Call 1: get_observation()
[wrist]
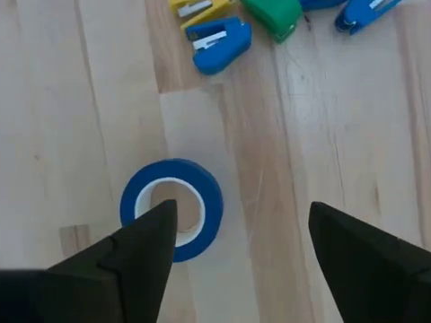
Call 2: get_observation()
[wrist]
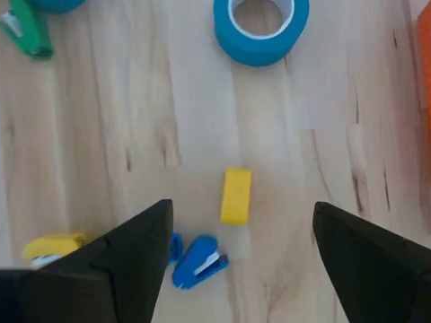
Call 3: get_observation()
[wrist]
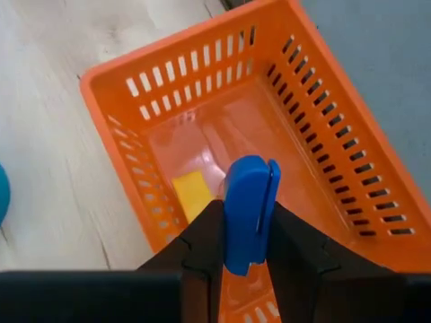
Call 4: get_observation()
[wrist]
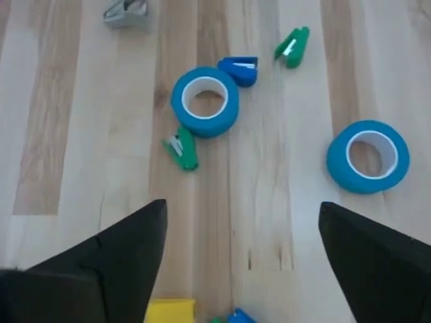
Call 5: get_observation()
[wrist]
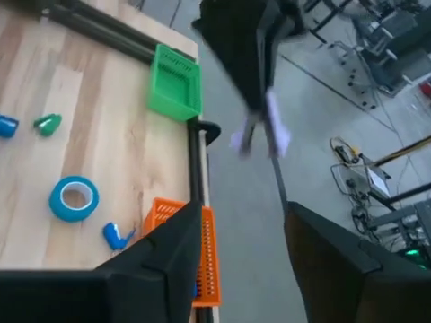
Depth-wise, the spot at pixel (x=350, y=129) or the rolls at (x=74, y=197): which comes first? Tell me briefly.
The rolls at (x=74, y=197) sits closer.

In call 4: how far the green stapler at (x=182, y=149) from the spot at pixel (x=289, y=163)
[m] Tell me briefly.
approx 0.099m

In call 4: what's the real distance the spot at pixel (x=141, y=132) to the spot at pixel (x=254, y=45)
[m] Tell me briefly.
Around 0.147m.

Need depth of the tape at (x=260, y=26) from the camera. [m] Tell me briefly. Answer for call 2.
Looks like 0.209m.

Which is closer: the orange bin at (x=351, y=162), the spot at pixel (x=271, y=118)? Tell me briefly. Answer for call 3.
That's the orange bin at (x=351, y=162).

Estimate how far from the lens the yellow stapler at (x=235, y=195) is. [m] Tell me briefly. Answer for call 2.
It's roughly 0.190m from the lens.

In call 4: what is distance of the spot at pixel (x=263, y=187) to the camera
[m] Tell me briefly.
About 0.267m from the camera.

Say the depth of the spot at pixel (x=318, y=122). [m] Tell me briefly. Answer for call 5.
3.282m or so.

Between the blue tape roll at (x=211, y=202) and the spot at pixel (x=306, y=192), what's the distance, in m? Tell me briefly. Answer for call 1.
Estimated: 0.065m.

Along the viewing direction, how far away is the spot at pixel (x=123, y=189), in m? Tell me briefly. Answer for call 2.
Looks like 0.211m.

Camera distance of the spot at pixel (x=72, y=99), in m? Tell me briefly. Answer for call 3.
Around 0.188m.

